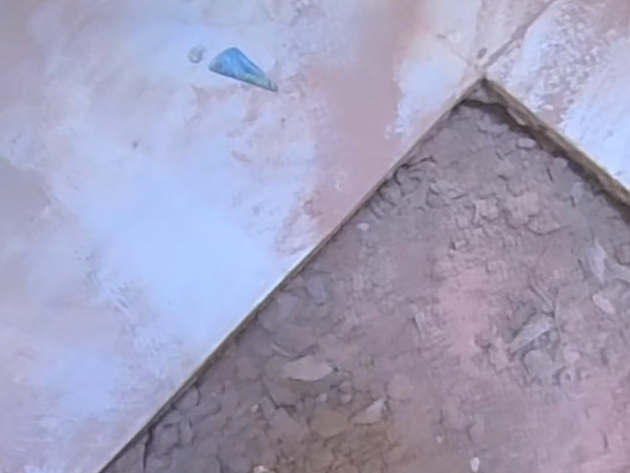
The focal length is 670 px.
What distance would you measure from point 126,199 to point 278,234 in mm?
120

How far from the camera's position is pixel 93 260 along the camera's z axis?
50.5cm

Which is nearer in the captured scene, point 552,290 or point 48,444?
point 48,444

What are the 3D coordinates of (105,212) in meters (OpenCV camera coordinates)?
(-0.159, -0.018, 0.512)

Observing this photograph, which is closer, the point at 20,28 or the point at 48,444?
the point at 48,444

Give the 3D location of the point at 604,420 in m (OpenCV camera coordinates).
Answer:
(0.222, 0.142, 0.518)

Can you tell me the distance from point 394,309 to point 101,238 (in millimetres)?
234

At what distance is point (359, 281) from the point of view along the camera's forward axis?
547mm

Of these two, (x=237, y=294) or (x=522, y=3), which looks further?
(x=522, y=3)

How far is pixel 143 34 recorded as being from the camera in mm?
548

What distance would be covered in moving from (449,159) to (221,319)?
0.233 metres

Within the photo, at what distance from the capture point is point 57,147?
0.528 m

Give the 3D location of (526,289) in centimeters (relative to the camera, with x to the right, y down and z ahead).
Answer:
(16.8, 4.2, 53.3)

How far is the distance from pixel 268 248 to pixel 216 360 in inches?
4.04

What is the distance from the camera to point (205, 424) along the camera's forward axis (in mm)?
519

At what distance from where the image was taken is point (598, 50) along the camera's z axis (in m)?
0.540

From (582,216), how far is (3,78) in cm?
48.0

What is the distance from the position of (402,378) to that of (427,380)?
1.9 cm

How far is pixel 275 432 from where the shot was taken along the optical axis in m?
0.518

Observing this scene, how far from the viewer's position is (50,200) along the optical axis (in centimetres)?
51.4

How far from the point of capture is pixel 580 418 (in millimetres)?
515
